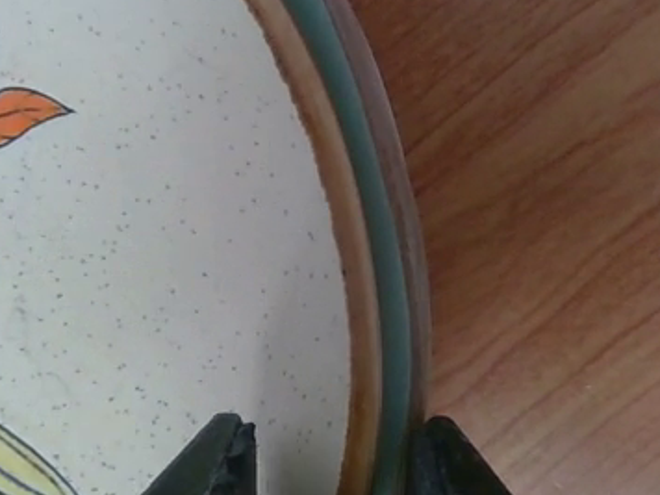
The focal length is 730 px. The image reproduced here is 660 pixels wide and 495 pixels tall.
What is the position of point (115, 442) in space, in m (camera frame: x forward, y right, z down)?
(0.123, -0.036, 0.032)

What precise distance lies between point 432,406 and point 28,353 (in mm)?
73

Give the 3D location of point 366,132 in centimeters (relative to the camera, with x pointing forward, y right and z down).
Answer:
(9.3, 0.5, -1.5)

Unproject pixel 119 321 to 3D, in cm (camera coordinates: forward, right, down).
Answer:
(11.9, -3.4, 1.2)

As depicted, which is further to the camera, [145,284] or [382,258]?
[145,284]

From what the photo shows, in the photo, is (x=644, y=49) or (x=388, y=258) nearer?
(x=388, y=258)

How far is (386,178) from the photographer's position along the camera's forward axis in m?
0.095

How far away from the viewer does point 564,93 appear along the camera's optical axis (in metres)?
0.120

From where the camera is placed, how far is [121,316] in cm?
11.9

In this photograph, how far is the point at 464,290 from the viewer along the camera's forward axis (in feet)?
0.430

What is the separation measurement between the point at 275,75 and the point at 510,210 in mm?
52

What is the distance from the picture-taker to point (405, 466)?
0.095 metres

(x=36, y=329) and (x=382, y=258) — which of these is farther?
(x=36, y=329)

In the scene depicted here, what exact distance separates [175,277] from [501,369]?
2.35 inches

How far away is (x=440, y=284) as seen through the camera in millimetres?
133

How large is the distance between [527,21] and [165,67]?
2.39 inches

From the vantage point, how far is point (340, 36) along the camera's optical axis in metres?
0.092

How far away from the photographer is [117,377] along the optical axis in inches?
4.74

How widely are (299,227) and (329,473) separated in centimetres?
3.3

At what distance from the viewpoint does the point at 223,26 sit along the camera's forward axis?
99 mm

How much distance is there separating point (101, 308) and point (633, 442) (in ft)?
0.300
